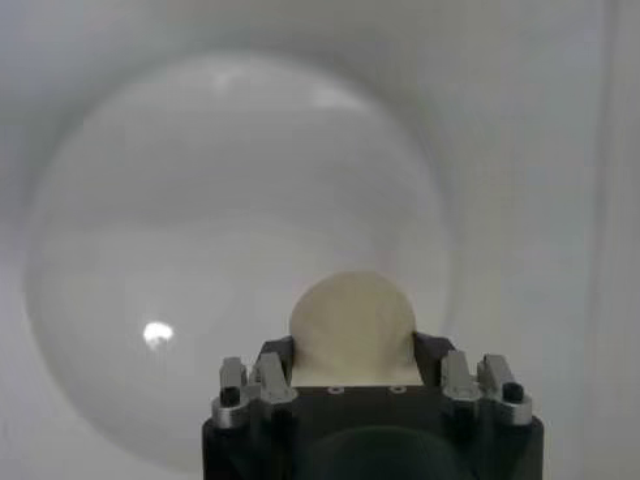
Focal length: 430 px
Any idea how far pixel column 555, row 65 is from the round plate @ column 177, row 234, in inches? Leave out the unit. 14.2
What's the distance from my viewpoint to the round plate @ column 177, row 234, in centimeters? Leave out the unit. 32.7
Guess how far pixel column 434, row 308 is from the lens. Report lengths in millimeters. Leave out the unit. 353
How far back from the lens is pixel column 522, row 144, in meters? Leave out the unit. 0.384
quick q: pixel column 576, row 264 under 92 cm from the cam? Yep.
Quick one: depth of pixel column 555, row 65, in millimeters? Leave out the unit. 383
